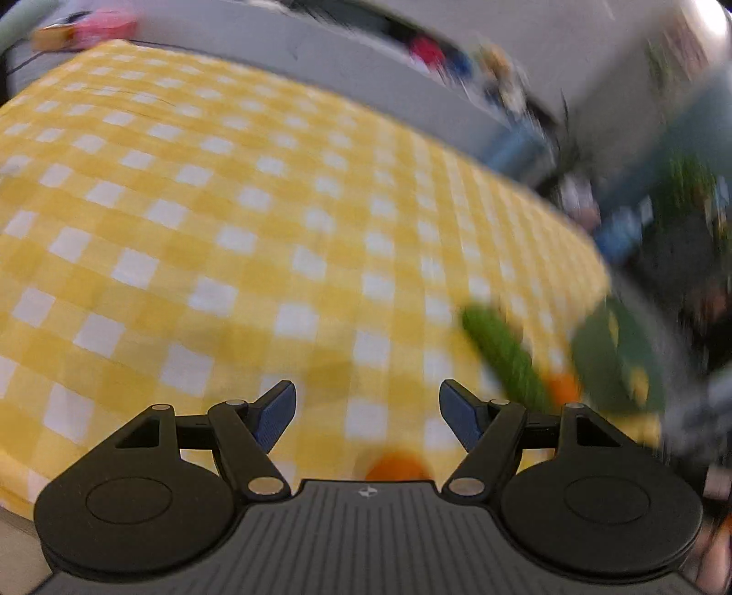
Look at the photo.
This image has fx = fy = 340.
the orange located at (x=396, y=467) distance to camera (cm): 20.2
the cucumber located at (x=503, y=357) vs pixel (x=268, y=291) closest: pixel (x=268, y=291)
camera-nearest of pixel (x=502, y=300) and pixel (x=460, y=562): pixel (x=460, y=562)
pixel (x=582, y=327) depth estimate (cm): 37.2
